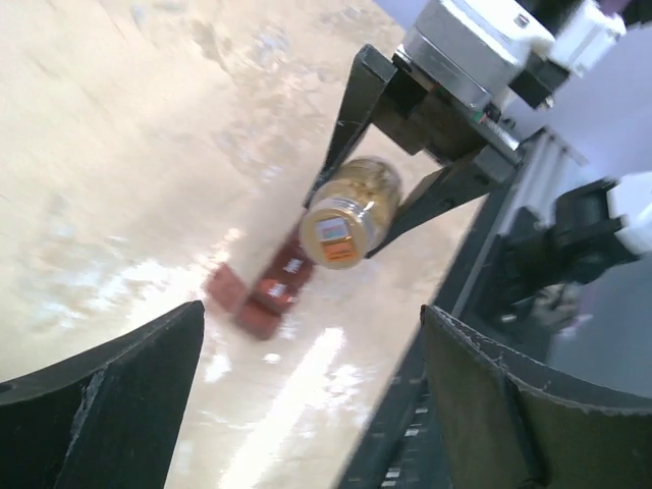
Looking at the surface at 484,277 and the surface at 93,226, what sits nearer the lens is the surface at 93,226.
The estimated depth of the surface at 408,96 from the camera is 23 cm.
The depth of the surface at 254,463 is 32 cm.
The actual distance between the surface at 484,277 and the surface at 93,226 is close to 42 cm.
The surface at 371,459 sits 36 cm from the camera.
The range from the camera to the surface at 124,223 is 34 cm.
